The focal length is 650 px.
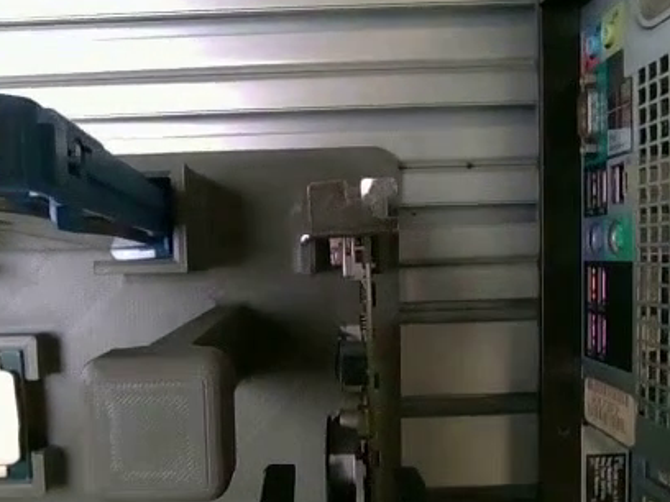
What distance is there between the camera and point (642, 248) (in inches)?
8.40

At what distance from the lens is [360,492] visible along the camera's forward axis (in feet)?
0.61

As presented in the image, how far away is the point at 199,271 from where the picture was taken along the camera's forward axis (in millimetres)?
259

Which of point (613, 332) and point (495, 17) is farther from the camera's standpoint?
point (495, 17)

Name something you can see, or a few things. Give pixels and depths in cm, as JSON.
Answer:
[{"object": "grey plastic holder", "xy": [261, 228], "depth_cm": 26.2}]

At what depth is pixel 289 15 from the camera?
0.883 ft

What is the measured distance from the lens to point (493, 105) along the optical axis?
273 millimetres

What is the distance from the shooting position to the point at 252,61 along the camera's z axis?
0.27m

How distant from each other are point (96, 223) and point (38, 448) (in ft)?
0.44

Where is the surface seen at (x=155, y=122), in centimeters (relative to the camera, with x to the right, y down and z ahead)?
(-7.4, -5.3, 26.7)

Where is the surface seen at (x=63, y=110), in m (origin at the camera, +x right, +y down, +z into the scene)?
(-0.112, -0.058, 0.264)

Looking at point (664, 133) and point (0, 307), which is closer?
point (664, 133)

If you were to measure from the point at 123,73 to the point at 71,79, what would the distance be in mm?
22

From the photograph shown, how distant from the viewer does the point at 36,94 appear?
0.26 m

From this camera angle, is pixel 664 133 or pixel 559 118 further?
pixel 559 118

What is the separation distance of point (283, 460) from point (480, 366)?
9.1 centimetres

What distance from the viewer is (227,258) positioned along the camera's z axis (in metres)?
0.26

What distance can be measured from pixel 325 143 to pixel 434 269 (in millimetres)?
68
